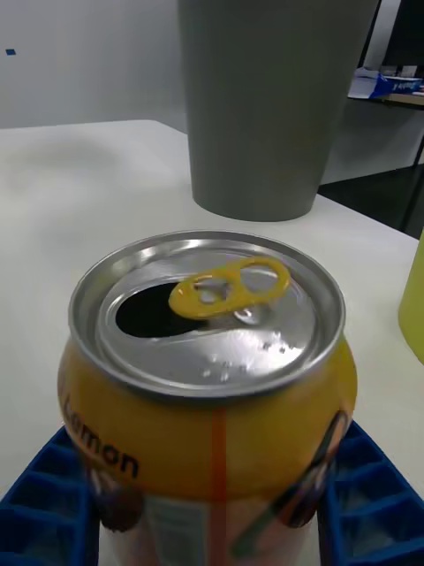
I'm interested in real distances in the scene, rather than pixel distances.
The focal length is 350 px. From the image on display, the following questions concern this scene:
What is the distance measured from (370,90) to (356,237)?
1.726 m

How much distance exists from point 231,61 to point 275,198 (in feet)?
0.466

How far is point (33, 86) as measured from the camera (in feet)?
4.402

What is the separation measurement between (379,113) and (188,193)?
8.132 ft

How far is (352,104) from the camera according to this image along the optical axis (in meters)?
2.211

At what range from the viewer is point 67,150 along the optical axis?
24.97 inches

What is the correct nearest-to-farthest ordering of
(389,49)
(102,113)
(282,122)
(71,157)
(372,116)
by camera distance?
(282,122)
(71,157)
(102,113)
(389,49)
(372,116)

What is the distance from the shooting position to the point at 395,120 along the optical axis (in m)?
2.483

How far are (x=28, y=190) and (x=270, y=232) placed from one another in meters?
0.320

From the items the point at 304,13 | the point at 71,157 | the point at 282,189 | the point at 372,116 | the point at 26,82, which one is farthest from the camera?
the point at 372,116

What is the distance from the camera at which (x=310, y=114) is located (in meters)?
0.342

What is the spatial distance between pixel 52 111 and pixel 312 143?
4.648 feet

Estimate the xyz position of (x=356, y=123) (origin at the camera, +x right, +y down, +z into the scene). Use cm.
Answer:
(99.6, -109.4, 231.6)

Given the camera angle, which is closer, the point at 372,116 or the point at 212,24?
the point at 212,24

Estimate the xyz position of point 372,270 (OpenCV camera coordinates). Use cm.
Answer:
(15.4, -1.5, 32.5)

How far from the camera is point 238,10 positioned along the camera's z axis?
0.292 m

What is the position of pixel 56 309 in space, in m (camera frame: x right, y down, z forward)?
(-0.113, 0.018, 0.257)

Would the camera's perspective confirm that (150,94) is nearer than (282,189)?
No

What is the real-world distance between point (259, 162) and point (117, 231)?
0.553ft

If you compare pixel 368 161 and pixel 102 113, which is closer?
pixel 102 113

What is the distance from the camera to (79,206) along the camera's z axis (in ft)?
1.396

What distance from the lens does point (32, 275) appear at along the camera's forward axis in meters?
0.291

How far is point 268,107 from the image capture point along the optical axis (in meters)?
0.334
